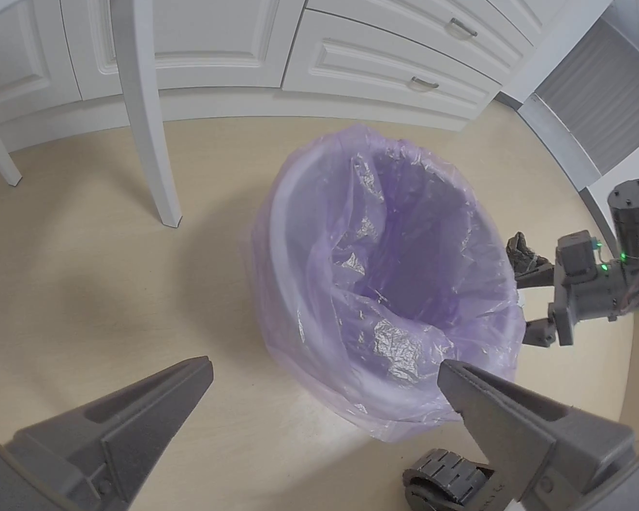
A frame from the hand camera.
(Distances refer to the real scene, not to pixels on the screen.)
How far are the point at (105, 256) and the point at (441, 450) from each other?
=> about 56.7 cm
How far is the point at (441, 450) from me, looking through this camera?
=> about 28.7 cm
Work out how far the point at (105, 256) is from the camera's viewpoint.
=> about 30.8 cm
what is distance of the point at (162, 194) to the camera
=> about 29.3 cm
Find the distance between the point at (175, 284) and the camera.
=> about 33.1 cm
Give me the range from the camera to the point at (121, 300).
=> about 29.5 cm
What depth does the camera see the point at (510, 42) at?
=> about 46.7 cm
